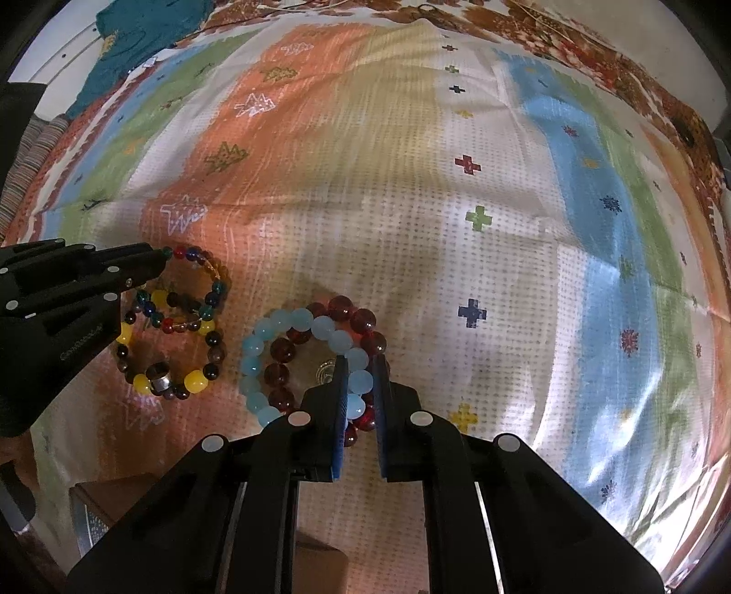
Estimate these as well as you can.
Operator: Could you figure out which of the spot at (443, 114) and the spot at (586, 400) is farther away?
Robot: Looks like the spot at (443, 114).
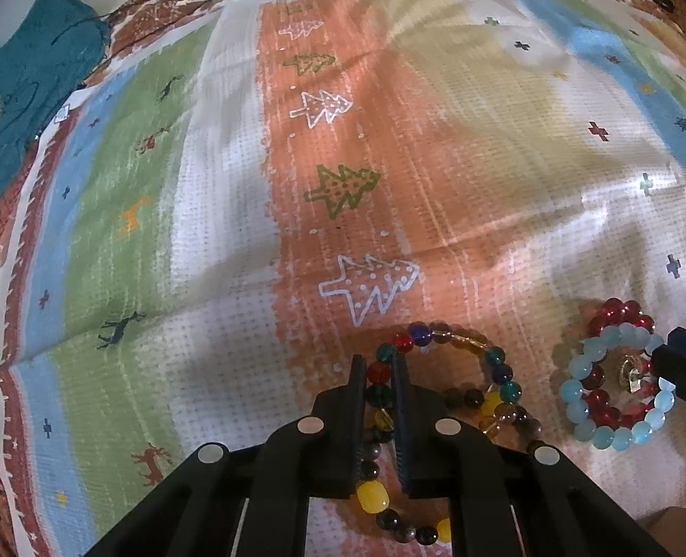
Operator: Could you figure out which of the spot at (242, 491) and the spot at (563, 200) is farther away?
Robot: Looks like the spot at (563, 200).
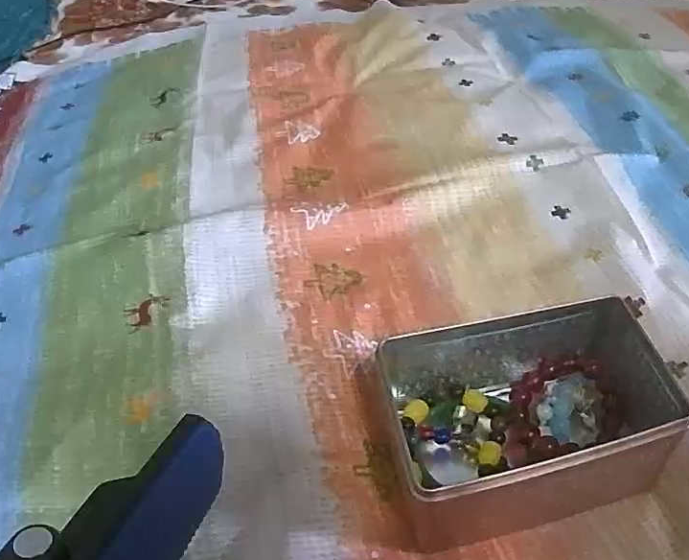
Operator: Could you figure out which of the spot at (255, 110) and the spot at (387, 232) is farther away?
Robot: Looks like the spot at (255, 110).
